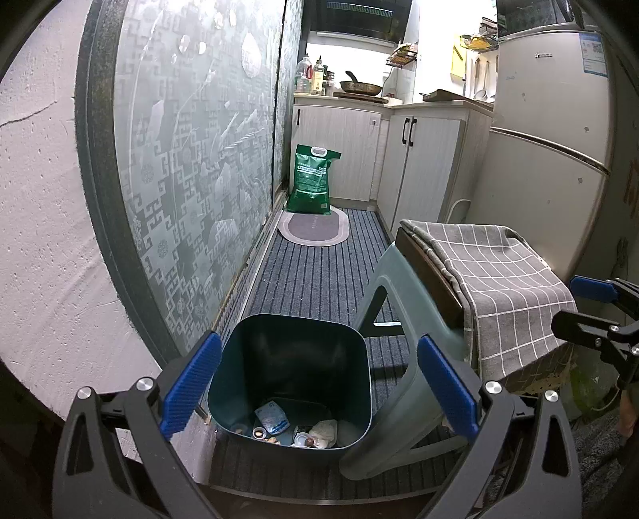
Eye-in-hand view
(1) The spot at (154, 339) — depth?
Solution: about 28.8 cm
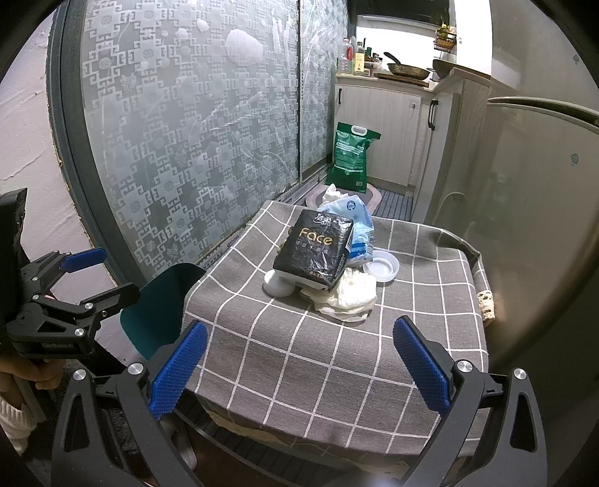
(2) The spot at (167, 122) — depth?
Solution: about 42.7 cm
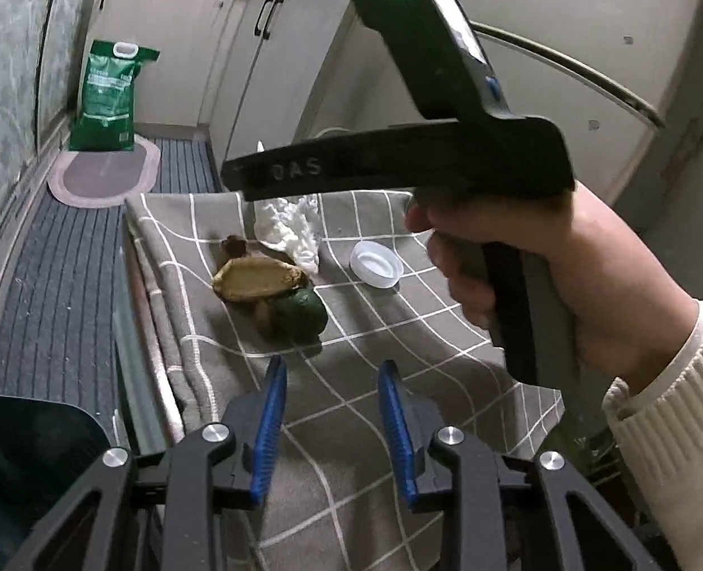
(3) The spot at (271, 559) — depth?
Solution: about 8.8 cm
